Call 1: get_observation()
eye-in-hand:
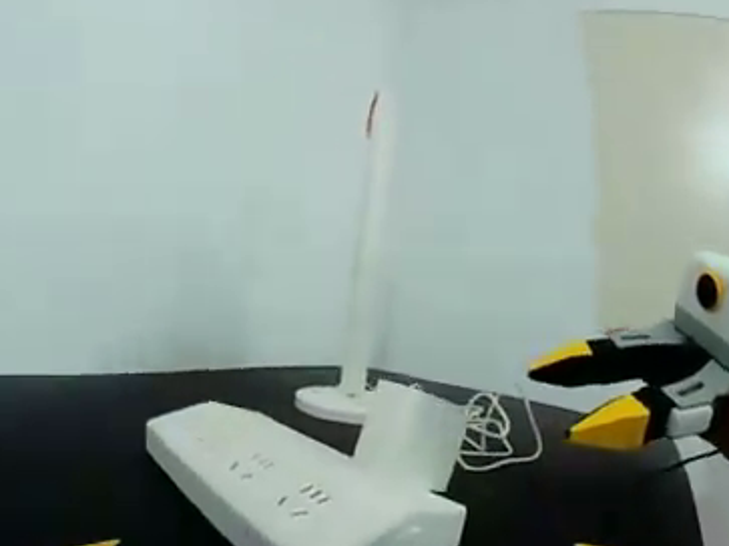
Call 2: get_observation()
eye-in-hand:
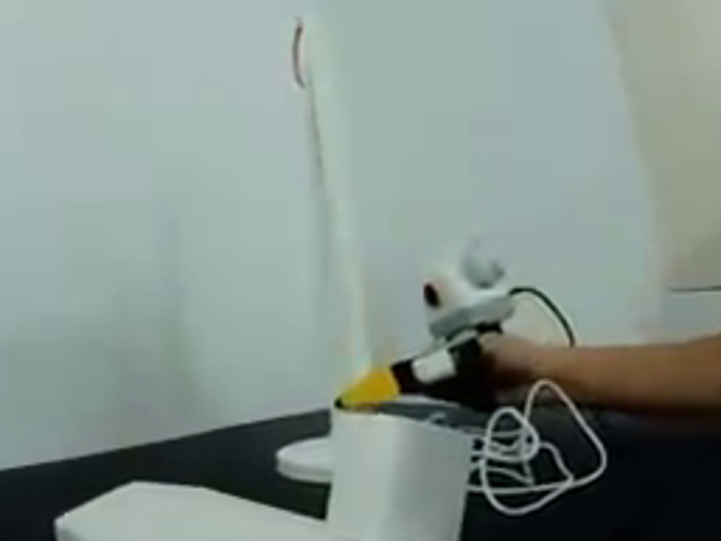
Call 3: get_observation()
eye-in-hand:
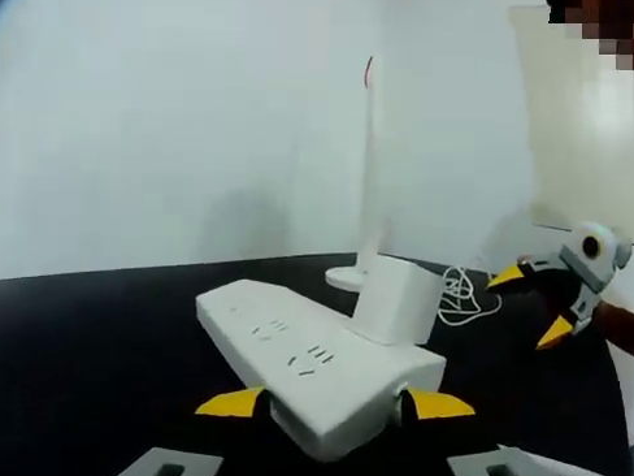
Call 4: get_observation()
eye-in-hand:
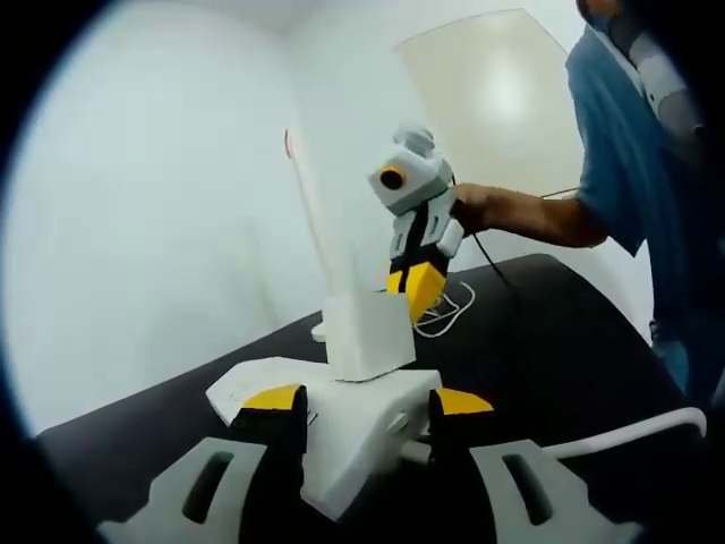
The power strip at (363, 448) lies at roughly 8 cm from the camera.
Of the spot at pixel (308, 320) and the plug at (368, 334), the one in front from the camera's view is the plug at (368, 334).
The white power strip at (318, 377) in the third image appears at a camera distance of 12 cm.
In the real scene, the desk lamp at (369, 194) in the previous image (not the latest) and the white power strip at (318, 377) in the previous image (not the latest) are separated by 40 cm, point to point.
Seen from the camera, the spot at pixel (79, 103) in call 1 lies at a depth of 48 cm.
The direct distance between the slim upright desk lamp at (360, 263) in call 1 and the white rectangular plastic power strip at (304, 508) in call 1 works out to 41 cm.
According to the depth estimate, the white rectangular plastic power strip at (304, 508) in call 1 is 16 cm from the camera.
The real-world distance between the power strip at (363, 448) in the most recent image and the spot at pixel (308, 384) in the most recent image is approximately 7 cm.
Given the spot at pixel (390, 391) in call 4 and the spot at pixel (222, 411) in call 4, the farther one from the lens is the spot at pixel (222, 411) in call 4.
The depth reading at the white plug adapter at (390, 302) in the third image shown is 16 cm.
